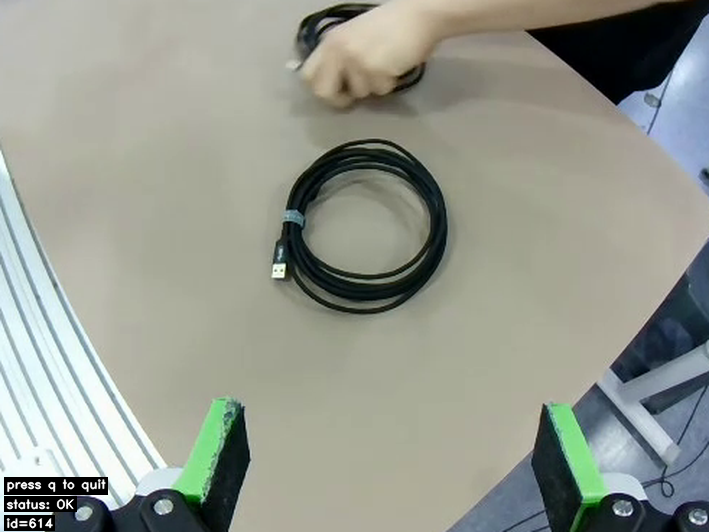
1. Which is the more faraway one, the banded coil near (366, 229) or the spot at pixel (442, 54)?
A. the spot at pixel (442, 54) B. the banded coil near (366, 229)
A
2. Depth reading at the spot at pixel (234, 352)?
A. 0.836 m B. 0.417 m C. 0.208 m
B
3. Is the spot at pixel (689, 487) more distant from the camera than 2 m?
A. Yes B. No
B
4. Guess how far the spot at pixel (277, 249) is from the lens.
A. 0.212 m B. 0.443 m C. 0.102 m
B
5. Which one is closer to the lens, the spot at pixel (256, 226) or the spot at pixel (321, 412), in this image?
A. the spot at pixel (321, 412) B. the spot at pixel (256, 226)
A
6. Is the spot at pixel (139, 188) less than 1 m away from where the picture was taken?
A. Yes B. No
A
